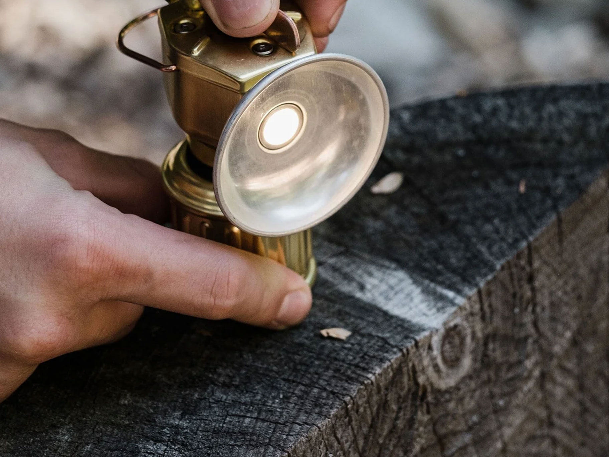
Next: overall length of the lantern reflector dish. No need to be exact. ~5 cm.
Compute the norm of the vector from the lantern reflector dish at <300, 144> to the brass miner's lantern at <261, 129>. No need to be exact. ~2 cm.
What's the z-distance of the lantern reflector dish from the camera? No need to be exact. ~33 cm.
